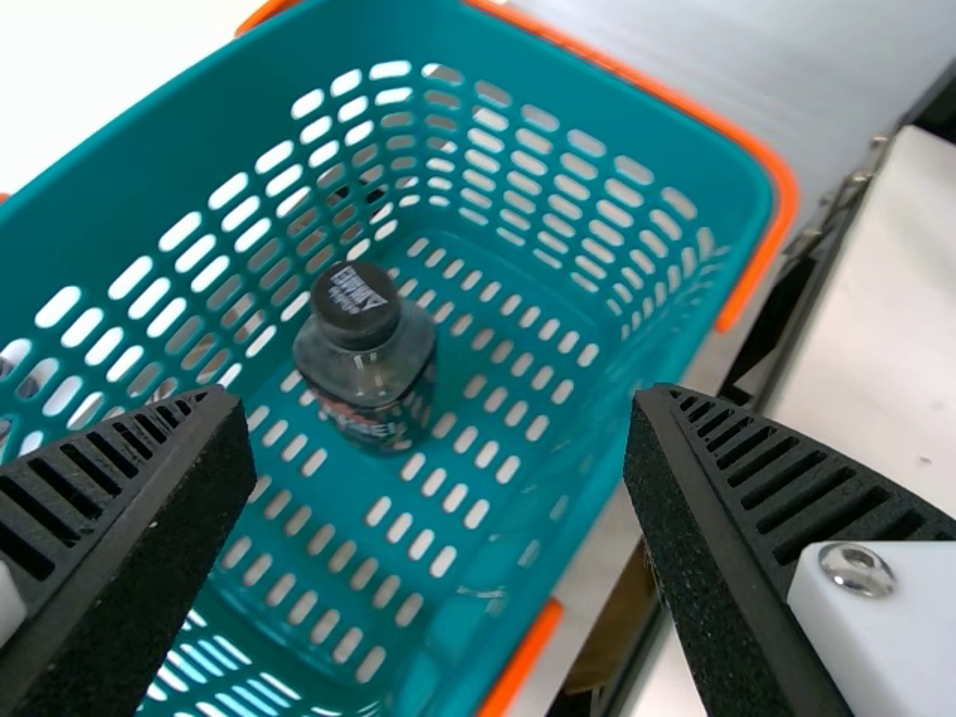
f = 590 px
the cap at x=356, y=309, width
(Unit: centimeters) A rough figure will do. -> It's about 4 centimeters across.
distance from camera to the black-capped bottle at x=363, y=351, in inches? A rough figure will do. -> Depth: 11 inches.
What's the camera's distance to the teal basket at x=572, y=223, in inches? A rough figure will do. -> 16 inches from the camera.
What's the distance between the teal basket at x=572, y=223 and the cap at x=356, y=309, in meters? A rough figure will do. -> Around 0.20 meters.
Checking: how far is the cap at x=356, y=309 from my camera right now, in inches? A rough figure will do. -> The cap at x=356, y=309 sits about 10 inches away.
